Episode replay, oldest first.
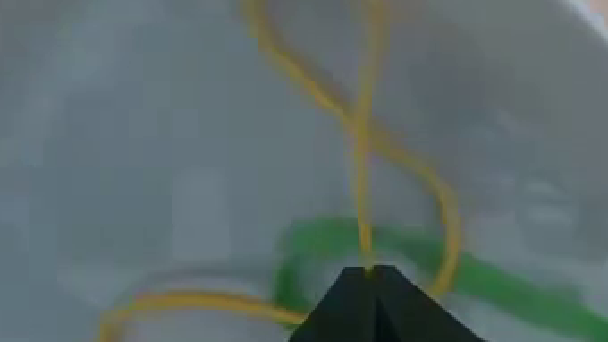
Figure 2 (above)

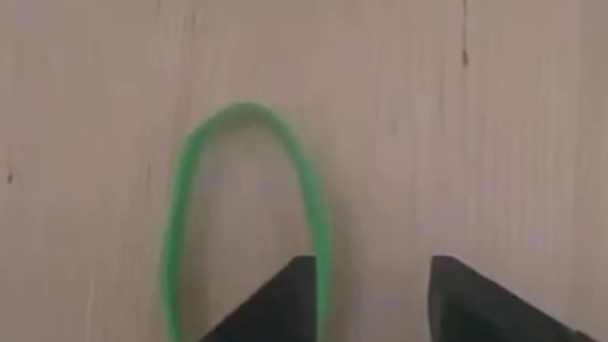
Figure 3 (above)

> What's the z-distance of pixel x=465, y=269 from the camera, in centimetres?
About 11.6 centimeters.
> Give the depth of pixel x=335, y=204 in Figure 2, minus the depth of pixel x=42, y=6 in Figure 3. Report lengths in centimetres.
-2.6 centimeters.
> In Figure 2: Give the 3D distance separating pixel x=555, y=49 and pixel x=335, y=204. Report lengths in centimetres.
About 5.1 centimeters.
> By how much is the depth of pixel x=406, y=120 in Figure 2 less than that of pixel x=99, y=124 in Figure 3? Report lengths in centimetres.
2.5 centimeters.
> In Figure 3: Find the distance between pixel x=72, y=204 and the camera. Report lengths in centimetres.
About 13.5 centimeters.
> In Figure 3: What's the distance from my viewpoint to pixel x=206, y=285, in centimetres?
About 13.1 centimeters.
